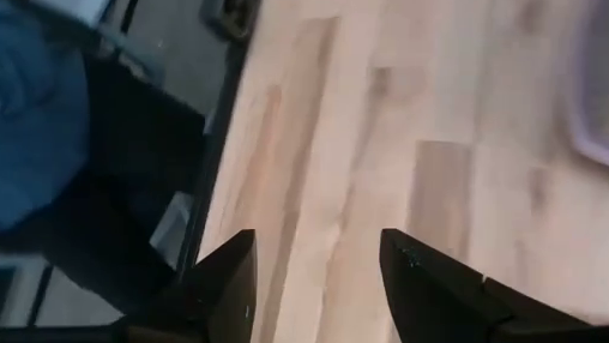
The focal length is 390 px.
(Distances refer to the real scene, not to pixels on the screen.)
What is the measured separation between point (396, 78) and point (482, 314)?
0.930ft

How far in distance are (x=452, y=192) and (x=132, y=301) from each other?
695 mm

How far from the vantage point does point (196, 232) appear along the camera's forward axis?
360mm

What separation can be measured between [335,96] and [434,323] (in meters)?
0.283

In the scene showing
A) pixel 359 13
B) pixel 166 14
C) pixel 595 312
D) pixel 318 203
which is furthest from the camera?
pixel 166 14

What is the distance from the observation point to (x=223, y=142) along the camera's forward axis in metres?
0.378

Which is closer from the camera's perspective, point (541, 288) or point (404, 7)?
point (541, 288)

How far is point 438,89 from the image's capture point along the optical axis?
1.002 ft

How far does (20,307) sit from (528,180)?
6.645 ft

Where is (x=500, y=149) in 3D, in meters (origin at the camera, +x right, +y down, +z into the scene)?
(0.136, -0.015, 0.275)

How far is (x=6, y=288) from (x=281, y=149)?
6.294ft

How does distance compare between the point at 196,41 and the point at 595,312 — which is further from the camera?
the point at 196,41

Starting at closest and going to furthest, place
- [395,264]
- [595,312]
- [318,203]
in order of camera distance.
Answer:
[395,264]
[595,312]
[318,203]

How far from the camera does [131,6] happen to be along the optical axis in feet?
6.210

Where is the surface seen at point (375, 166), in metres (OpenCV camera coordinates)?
(0.056, -0.004, 0.309)

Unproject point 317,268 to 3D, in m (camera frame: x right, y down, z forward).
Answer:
(0.009, 0.075, 0.304)

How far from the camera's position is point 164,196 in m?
0.793

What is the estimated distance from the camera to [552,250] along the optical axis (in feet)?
0.804

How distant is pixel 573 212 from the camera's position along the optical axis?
0.808 feet

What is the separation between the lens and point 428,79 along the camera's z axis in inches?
12.25

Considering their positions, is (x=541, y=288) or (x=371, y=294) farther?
(x=371, y=294)

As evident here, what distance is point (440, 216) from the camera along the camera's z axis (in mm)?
278

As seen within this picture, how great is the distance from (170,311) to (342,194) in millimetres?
258
